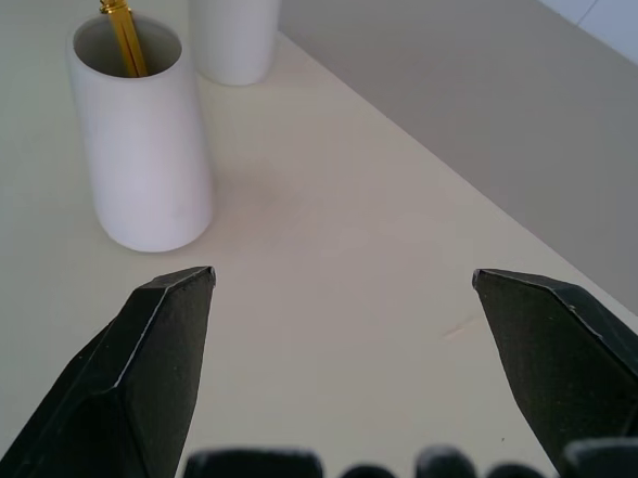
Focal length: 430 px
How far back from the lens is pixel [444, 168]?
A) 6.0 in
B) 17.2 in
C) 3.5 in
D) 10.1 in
B
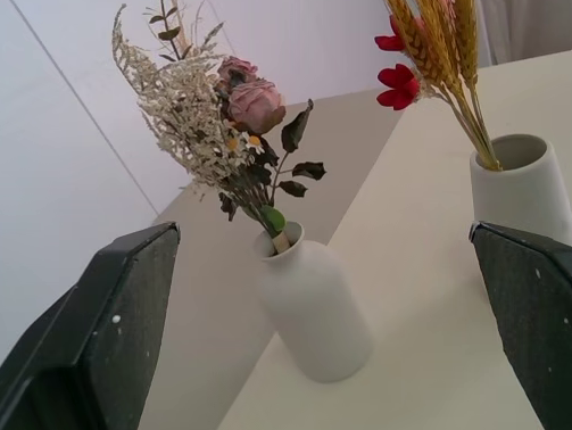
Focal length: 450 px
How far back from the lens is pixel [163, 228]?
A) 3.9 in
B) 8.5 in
A
